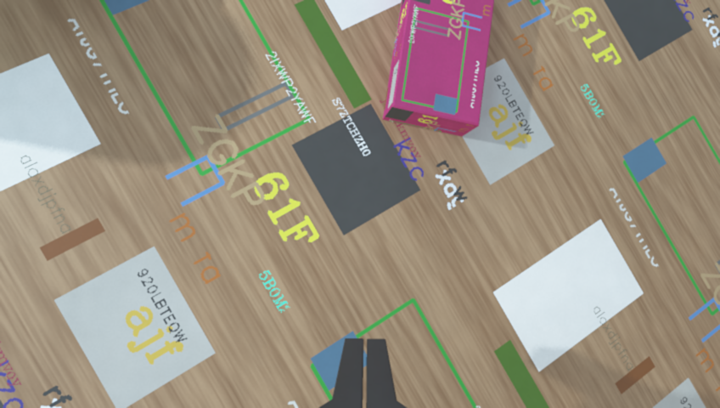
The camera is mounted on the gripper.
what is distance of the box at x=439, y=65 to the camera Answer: 18.6 cm
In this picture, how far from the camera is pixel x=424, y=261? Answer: 19.7 cm
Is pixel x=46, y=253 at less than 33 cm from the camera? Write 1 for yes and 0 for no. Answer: 1
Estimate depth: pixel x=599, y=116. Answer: 22.3 cm
